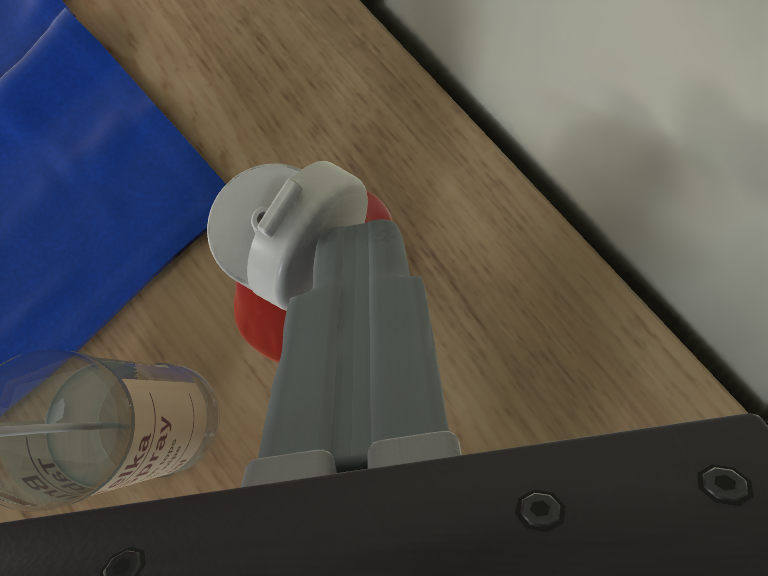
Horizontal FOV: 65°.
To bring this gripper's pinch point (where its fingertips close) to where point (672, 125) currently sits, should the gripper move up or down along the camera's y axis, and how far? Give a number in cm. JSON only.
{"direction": "up", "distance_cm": 6.3}

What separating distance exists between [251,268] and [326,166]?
0.103ft

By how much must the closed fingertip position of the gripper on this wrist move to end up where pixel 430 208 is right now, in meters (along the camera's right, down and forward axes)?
(0.034, -0.046, 0.228)

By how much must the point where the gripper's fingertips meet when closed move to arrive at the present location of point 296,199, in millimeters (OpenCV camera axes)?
(-16, -16, -14)

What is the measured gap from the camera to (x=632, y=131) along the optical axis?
0.276m

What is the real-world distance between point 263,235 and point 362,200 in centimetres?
3.2

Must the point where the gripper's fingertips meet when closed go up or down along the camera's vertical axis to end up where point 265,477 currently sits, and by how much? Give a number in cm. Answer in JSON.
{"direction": "down", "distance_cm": 3.0}

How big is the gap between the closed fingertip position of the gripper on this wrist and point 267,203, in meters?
0.049

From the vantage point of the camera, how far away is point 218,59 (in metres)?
0.415

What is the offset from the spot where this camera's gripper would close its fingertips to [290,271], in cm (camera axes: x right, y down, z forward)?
(-1.8, 0.0, -1.0)

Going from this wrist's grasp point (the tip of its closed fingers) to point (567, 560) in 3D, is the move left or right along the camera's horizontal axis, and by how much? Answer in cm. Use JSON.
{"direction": "right", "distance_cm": 2.1}

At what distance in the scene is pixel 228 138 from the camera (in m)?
0.403

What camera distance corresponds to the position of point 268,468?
0.266ft

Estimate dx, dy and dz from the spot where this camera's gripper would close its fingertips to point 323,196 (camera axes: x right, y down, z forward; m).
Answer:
(-0.010, -0.017, -0.013)

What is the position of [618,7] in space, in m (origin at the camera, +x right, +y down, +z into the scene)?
(0.089, -0.107, 0.227)

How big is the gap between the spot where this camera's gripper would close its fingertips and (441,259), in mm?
226

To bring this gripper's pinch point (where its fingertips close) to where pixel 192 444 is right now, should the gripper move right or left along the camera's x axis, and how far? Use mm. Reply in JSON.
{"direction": "left", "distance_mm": 103}

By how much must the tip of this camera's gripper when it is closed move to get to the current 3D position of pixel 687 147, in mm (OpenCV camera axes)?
(131, -54, 97)

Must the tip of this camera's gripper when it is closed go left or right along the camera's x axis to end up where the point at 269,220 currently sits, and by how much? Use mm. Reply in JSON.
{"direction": "left", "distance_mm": 22}

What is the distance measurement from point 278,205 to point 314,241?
1.5 centimetres
